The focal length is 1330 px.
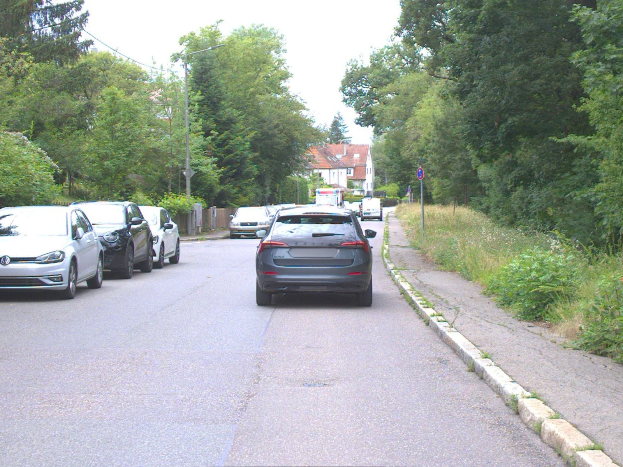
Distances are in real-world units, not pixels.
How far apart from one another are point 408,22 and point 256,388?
44.2 meters

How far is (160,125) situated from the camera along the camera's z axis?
53735 mm

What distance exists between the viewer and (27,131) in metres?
31.9

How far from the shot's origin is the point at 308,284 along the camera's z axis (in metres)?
18.5

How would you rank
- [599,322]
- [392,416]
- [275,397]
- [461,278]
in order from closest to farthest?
[392,416], [275,397], [599,322], [461,278]

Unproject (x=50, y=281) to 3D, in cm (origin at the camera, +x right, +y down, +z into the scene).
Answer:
(-392, 72, 1999)

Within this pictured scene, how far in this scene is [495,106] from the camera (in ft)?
112

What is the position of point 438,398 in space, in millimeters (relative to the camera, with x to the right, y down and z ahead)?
(985, 1272, 10352)

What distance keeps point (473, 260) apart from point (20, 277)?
400 inches

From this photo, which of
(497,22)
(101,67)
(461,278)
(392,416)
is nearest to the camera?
(392,416)

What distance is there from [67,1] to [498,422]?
42341 millimetres

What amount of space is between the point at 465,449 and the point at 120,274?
19.5m

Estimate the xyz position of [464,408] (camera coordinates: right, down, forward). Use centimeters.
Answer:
(115, 131, 1003)

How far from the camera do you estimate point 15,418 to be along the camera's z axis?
30.1 ft

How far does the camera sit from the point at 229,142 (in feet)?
240

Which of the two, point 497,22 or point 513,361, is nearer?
point 513,361

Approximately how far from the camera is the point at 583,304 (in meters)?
15.9

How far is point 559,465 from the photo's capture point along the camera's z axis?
7.88m

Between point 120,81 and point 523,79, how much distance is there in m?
29.9

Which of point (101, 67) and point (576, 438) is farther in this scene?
point (101, 67)

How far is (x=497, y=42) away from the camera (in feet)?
114

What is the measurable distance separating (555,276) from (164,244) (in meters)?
14.9

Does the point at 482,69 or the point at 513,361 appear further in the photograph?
the point at 482,69
